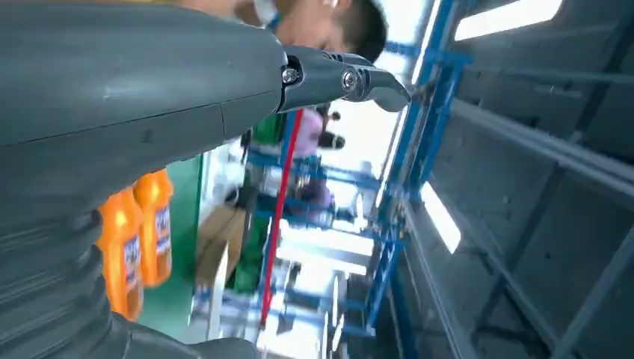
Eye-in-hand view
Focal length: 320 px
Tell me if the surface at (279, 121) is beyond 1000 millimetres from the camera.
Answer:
Yes
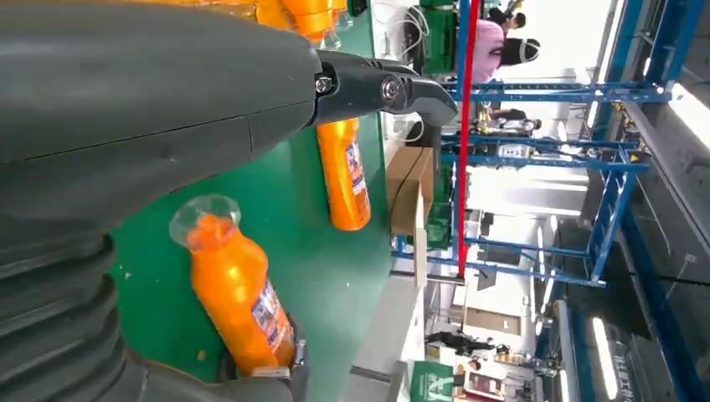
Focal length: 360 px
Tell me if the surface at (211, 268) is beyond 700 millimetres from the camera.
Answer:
No
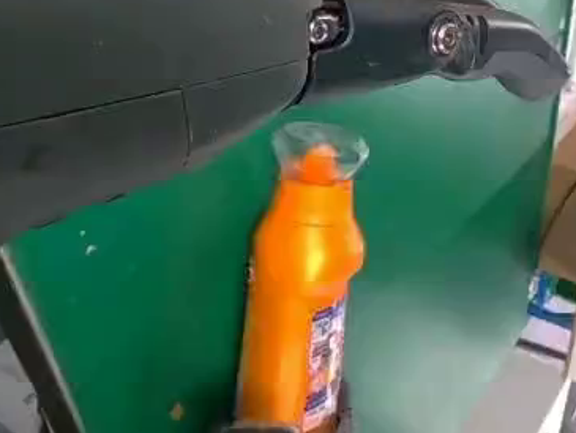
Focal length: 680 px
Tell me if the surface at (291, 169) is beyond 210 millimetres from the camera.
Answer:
Yes
